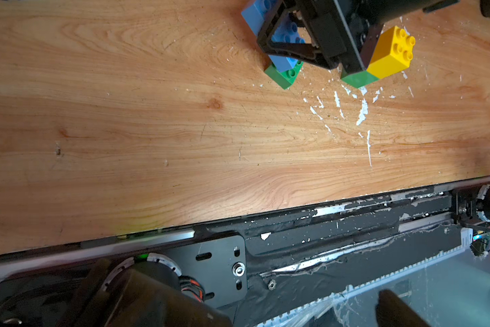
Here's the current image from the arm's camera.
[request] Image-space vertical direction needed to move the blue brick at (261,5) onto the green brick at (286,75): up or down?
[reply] down
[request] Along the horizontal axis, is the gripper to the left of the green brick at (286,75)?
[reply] Yes.
